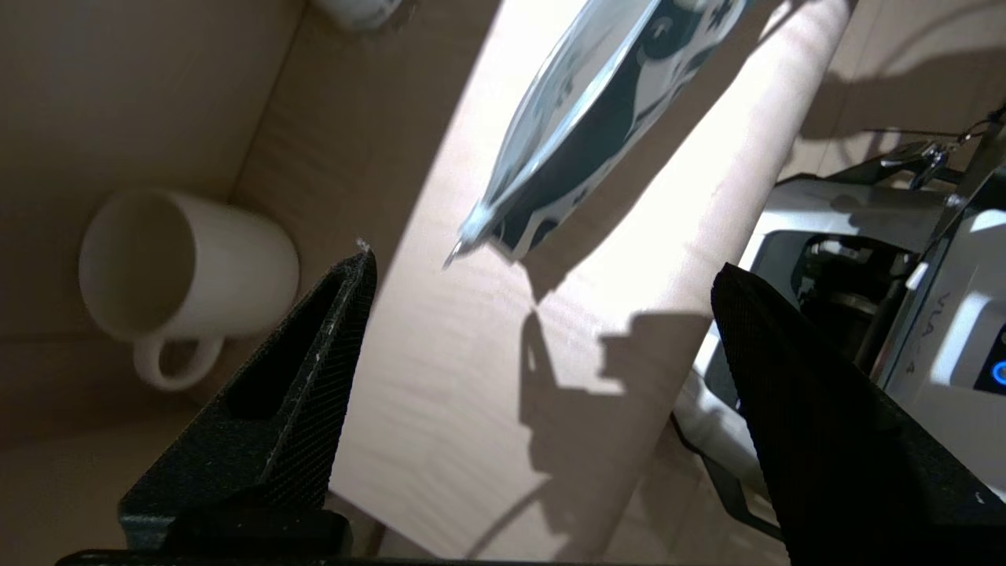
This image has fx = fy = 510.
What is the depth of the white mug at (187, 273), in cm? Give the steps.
Actual span ≈ 10.7 cm
Edges: (125, 191), (233, 335)
Span in pixels = √((233 − 125)² + (335 − 191)²) = 180 px
Depth = focal length × actual span / span in pixels = 510 × 10.7 / 180 = 30.3 cm
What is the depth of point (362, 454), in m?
0.36
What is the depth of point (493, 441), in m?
0.34
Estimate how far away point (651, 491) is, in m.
1.01
